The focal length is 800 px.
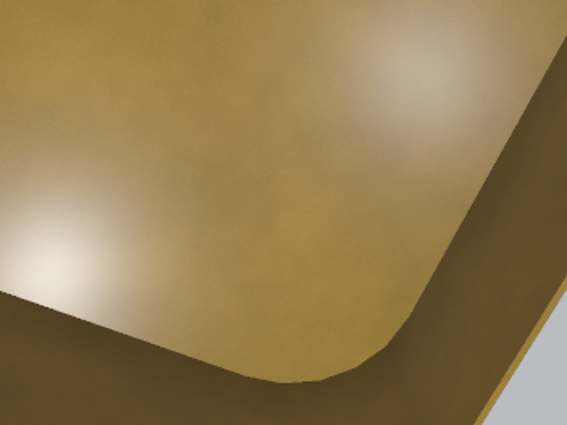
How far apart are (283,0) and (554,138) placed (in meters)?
0.103

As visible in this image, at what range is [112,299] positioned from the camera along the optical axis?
31.6 centimetres

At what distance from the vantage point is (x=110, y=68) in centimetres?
28.3

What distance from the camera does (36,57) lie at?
28.0 centimetres

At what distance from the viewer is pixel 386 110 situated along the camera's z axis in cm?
29.5

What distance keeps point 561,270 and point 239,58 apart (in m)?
0.130

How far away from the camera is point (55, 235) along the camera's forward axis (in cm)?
30.4

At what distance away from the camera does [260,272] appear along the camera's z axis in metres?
0.315

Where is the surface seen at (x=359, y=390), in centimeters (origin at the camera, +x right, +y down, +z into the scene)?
(3.0, 7.1, 31.9)

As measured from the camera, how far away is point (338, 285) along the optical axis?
1.049ft

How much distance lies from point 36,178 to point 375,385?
15.2 centimetres

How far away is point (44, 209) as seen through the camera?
0.300 m

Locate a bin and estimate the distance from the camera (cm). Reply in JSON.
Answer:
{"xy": [209, 181], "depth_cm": 30.1}

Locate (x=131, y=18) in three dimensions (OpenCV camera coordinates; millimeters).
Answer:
(-52, -67, 277)
